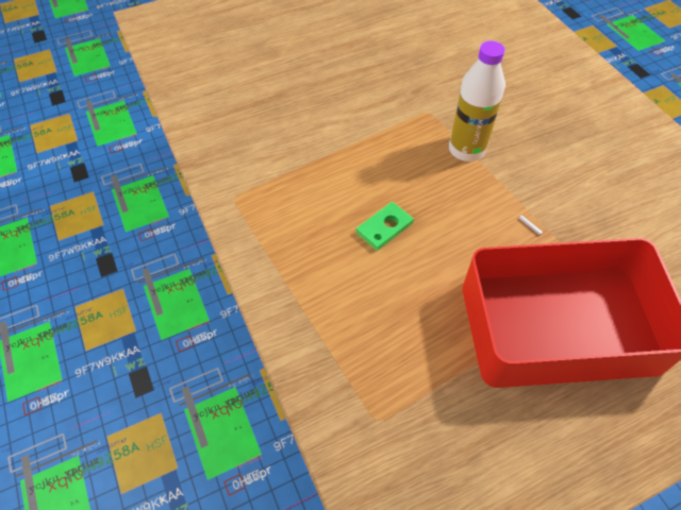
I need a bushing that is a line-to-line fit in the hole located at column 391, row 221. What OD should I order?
2.0 centimetres.
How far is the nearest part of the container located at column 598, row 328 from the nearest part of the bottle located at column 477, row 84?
19.7 centimetres.
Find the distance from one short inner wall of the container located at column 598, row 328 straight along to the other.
21.1 centimetres.
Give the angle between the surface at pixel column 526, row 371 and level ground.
90 deg.
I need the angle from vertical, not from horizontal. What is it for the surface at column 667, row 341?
0 deg.
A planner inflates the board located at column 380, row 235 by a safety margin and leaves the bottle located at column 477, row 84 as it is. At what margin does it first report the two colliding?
13.3 centimetres.
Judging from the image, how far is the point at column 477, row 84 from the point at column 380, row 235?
22.8 centimetres.
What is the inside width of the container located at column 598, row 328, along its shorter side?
13.9 centimetres.
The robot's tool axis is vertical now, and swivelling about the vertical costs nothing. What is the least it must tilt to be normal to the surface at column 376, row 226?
0 deg.
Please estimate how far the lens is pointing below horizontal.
56 deg.
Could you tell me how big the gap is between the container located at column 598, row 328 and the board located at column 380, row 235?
10.7 centimetres.
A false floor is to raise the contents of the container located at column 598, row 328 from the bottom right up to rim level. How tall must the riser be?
6.7 centimetres.
